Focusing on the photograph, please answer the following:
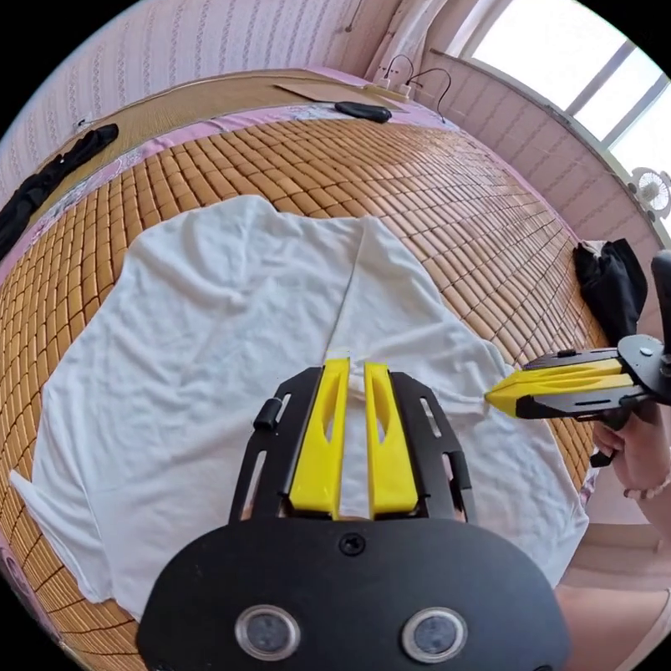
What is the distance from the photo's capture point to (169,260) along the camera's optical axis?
0.177 m

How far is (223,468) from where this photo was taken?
0.127m

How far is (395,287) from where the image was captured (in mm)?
211

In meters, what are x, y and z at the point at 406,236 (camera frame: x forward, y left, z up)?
(0.247, -0.077, 0.113)

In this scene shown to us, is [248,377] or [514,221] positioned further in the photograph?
[514,221]

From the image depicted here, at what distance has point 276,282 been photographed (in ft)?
0.625

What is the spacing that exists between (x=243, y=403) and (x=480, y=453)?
0.626ft

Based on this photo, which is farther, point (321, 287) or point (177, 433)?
point (321, 287)

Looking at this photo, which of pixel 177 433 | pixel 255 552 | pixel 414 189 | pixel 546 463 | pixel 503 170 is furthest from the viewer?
pixel 503 170

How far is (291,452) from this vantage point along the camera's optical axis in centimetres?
7.1

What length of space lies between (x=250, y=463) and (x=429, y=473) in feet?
0.190

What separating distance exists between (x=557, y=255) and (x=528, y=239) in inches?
4.87

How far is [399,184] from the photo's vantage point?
0.301 m

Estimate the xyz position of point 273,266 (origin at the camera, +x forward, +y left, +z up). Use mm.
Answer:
(197, 53, 59)

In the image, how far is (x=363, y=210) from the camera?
0.251 meters

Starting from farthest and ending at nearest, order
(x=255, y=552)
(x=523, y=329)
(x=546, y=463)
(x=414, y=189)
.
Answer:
(x=414, y=189) > (x=523, y=329) > (x=546, y=463) > (x=255, y=552)

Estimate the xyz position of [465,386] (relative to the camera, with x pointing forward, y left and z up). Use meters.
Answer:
(0.179, -0.112, -0.042)

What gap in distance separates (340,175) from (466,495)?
1.133 ft

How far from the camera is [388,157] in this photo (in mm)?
338

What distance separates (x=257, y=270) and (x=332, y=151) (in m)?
0.263

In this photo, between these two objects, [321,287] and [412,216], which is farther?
[412,216]

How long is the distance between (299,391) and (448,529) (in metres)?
0.074

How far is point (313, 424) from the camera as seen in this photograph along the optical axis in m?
0.081
